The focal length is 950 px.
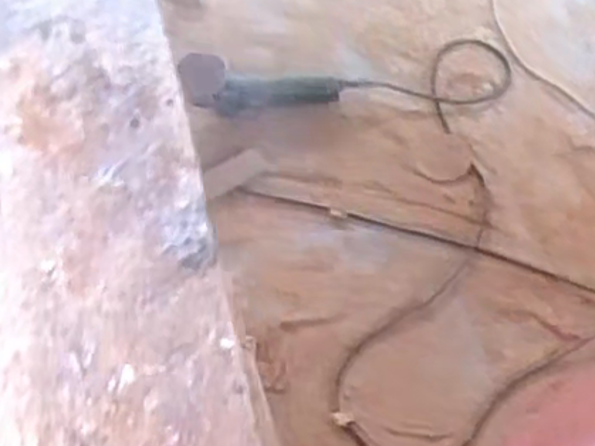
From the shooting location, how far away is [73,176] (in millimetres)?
731

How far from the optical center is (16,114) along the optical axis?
2.506ft

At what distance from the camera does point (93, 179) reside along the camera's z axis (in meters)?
0.73

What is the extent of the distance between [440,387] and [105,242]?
2.672ft

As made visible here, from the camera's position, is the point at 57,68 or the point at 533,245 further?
the point at 533,245

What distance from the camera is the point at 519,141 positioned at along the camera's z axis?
5.233 feet

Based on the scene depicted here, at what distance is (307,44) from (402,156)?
0.27 meters

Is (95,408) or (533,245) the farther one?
(533,245)

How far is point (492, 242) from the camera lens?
1.53 metres

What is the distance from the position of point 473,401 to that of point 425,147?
0.46 metres

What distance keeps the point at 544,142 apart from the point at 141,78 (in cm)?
97.4

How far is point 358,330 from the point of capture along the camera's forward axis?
1454mm

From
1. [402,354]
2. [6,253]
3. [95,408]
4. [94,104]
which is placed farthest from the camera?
[402,354]

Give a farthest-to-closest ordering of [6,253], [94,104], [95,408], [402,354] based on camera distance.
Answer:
1. [402,354]
2. [94,104]
3. [6,253]
4. [95,408]

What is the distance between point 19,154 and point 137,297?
0.17 meters

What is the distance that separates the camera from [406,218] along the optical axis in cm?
153.7

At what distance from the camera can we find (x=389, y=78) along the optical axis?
5.452 ft

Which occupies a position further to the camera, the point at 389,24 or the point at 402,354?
the point at 389,24

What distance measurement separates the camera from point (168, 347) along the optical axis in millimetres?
644

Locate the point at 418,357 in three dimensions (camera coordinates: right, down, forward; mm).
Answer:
(181, 202, 1425)

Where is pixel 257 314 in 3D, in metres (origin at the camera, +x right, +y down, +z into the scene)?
(-0.059, 0.137, 1.426)

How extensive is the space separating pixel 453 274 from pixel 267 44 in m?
0.54

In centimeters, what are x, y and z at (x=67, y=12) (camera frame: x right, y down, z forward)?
(-20.1, -18.4, 83.2)
